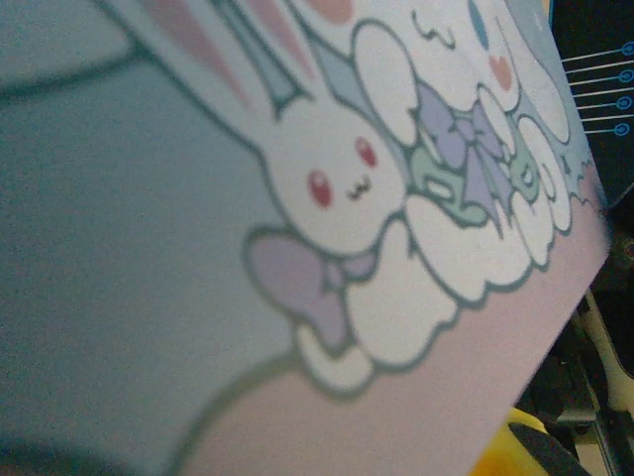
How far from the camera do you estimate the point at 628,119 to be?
0.547 m

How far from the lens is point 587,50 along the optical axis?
57.2cm

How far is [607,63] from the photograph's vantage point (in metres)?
0.558

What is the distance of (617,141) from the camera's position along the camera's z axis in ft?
1.828

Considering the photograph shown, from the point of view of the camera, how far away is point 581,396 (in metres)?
0.116

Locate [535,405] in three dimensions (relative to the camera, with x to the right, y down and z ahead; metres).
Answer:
(0.066, 0.051, 0.115)

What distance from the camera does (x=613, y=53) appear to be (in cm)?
55.4

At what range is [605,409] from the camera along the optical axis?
0.118 meters

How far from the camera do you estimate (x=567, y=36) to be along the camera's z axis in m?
0.588

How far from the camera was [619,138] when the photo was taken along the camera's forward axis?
555mm
